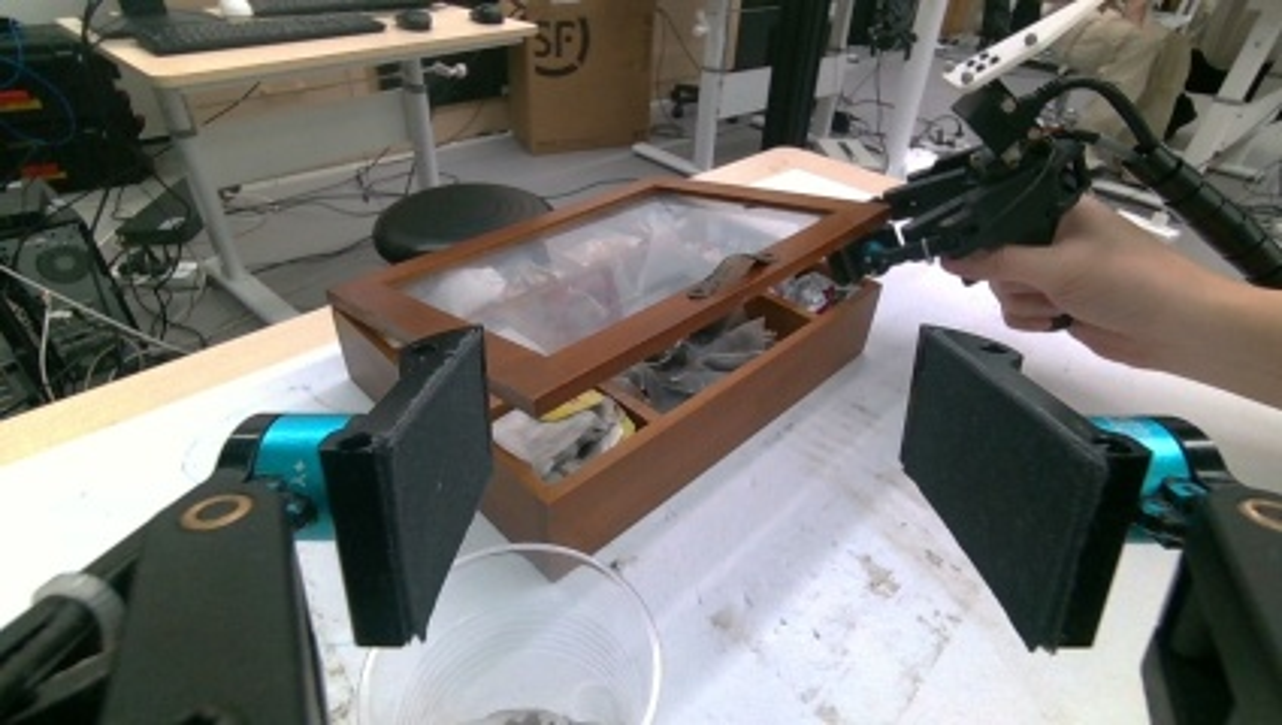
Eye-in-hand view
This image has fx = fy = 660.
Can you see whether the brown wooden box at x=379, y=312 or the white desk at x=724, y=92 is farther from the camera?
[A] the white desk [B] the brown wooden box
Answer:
A
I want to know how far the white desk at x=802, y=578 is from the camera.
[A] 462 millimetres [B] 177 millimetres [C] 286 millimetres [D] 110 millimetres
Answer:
C
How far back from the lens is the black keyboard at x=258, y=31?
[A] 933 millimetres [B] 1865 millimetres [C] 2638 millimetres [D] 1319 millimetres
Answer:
D
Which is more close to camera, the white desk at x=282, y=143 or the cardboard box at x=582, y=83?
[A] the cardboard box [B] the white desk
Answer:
B
